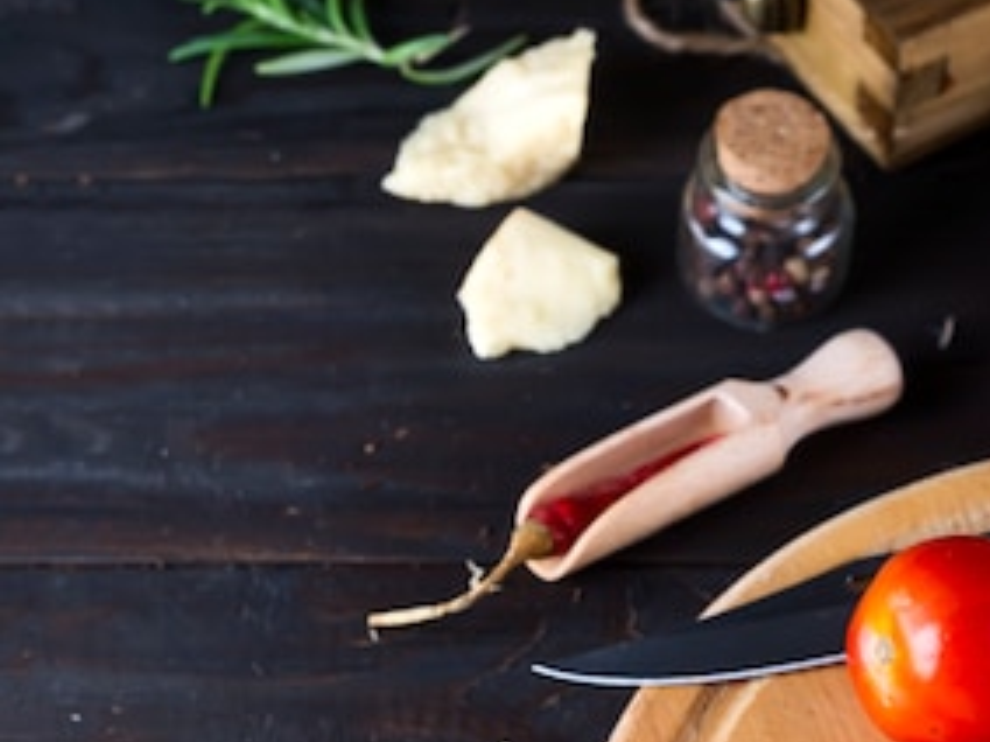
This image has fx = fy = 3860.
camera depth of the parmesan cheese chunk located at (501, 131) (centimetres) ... 73.7
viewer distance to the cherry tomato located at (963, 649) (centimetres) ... 62.0
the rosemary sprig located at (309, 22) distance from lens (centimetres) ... 75.6
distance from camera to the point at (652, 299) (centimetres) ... 72.6
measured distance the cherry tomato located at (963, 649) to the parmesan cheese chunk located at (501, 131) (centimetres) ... 17.1
